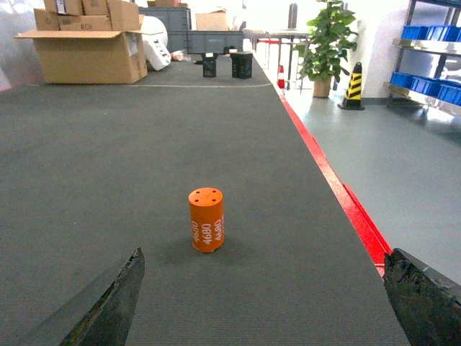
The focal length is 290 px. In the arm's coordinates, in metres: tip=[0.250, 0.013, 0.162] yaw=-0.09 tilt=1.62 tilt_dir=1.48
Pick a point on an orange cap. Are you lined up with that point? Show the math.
Orange cap: at (207, 220)
Where the gripper would land if lowered vertically: below the image
Error right in the image ≈ -0.052 m
Error up in the image ≈ 0.230 m
Image right, in the arm's axes = (cos(yaw), sin(yaw)) = (cos(-0.09), sin(-0.09)) = (0.996, -0.090)
Image up, in the arm's axes = (-sin(yaw), cos(yaw)) = (0.090, 0.996)
Move = error right × image right + error up × image up = -0.052 × (0.996, -0.090) + 0.230 × (0.090, 0.996) = (-0.031, 0.234) m
New position = tip + move = (0.250, 0.013) + (-0.031, 0.234) = (0.219, 0.247) m
Length of the move = √((-0.031)² + 0.234²) = 0.236 m
Lined up (within 0.02 m)? 0.236 ≥ 0.02, so no
